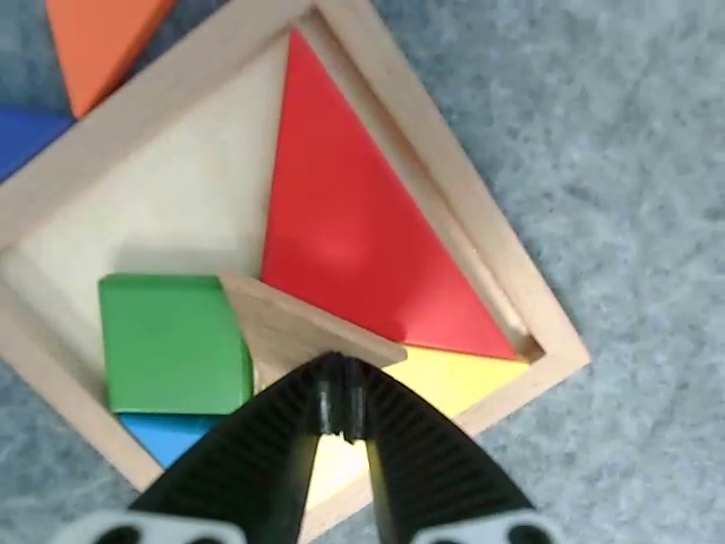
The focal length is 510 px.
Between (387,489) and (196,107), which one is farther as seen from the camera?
(196,107)

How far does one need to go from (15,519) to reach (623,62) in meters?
0.205

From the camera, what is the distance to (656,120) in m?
0.129

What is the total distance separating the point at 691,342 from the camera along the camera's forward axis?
0.480 ft

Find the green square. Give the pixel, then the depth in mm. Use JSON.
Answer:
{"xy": [170, 341], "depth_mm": 126}

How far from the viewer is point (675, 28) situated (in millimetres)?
123

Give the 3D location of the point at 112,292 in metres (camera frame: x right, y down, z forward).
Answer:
(-0.062, 0.005, 0.121)

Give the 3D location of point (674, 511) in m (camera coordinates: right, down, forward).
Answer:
(0.095, 0.076, 0.162)

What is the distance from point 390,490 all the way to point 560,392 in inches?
3.20

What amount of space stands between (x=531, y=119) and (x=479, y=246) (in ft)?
0.110

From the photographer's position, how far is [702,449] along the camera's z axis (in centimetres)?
15.6

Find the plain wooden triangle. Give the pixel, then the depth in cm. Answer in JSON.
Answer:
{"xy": [293, 322], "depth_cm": 12.4}

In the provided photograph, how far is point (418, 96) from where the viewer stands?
0.116m

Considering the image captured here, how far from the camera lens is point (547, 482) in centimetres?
15.5

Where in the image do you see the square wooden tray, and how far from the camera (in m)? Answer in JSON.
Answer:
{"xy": [477, 221], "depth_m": 0.125}

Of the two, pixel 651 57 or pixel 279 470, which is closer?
pixel 279 470

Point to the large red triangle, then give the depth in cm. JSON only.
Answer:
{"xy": [350, 226], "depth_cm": 12.2}

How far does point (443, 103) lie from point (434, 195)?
22mm

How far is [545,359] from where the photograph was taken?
0.136 metres

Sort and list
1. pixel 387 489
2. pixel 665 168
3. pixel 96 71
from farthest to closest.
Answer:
pixel 665 168
pixel 96 71
pixel 387 489

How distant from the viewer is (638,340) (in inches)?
5.70
